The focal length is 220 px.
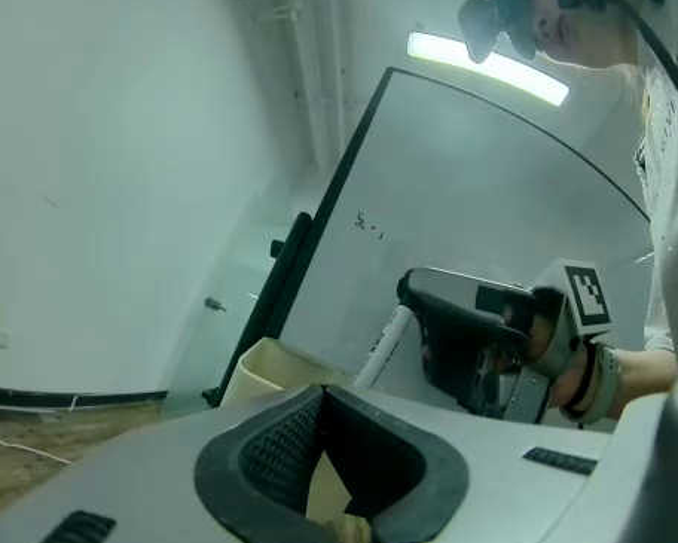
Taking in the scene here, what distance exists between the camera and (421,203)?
33.6cm

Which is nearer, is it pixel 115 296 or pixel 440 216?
pixel 440 216

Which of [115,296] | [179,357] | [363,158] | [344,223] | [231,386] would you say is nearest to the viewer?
[231,386]

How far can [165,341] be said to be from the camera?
1496 mm

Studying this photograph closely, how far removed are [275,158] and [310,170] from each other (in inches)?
31.72

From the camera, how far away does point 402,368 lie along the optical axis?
0.815 ft

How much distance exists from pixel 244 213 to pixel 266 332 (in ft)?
6.784

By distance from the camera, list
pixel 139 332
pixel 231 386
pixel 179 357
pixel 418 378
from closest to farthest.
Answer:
pixel 231 386, pixel 418 378, pixel 139 332, pixel 179 357

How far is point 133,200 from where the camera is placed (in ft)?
3.260

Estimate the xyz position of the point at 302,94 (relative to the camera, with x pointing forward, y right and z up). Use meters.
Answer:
(2.085, -0.370, 1.953)

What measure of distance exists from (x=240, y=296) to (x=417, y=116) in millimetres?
2144

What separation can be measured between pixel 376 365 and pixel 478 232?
0.283m

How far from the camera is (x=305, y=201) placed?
2789 mm

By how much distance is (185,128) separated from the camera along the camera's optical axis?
3.787ft

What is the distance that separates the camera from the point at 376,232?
308 millimetres

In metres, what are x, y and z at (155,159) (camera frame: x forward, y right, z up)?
(1.043, -1.109, 0.699)

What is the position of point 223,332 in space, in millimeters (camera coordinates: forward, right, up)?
(1933, -1096, -583)

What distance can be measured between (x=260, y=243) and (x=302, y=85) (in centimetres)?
179.0

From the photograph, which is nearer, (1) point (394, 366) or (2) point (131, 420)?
(1) point (394, 366)

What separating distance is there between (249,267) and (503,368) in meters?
2.373

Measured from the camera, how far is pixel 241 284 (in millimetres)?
2146

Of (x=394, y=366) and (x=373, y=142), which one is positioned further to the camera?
(x=373, y=142)

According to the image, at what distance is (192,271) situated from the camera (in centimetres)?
162.0
